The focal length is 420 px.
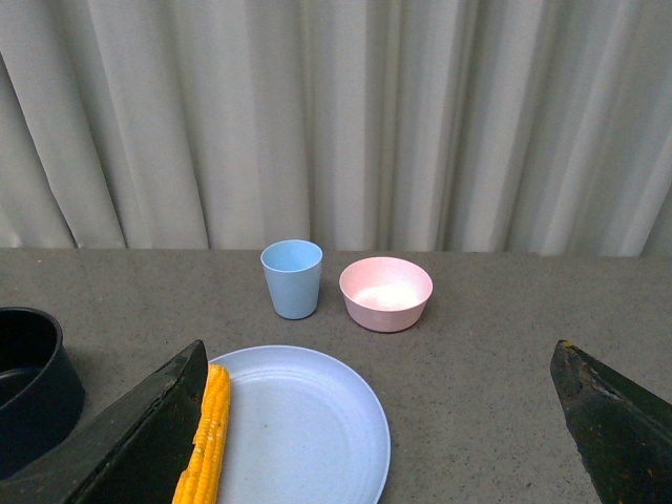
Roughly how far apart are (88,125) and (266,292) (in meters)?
0.363

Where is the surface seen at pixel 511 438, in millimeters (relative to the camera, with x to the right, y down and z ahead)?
(166, 172, 393)

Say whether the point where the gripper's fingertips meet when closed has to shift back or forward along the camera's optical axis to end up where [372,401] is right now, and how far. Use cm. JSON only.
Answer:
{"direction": "forward", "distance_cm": 29.8}

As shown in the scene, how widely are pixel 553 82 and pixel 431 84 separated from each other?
0.607ft

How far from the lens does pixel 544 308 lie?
0.567 meters

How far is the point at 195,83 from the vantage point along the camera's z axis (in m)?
0.582

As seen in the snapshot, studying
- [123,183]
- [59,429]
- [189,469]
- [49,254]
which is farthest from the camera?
[49,254]

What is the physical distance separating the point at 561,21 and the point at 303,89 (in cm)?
36.1

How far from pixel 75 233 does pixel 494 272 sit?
68.6cm

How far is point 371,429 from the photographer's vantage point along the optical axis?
1.262 feet

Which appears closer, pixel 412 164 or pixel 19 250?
pixel 412 164

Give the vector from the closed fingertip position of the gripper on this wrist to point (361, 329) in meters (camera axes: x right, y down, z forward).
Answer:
(0.024, 0.069, 0.430)

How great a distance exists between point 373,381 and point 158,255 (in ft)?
1.428

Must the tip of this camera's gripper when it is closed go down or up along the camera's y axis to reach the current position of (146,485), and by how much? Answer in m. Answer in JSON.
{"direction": "down", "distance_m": 0.019}

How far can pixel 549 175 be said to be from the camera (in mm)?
663

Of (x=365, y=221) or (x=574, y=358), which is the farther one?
(x=365, y=221)

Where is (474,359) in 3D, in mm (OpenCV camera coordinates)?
(159, 119, 483)

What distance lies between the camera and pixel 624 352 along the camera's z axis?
19.41 inches

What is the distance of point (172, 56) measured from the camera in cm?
55.9

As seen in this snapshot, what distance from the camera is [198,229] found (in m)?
0.693

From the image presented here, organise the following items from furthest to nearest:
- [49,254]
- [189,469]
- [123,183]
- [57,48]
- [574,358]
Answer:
1. [49,254]
2. [123,183]
3. [57,48]
4. [189,469]
5. [574,358]

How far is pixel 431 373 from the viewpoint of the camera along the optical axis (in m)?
0.464

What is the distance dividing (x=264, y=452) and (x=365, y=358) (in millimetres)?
159

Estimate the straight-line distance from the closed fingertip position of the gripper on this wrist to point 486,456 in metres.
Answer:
0.344

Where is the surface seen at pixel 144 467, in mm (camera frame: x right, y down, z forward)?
(-34, 37, 73)

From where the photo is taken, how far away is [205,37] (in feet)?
1.792

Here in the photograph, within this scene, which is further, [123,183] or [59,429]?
[123,183]
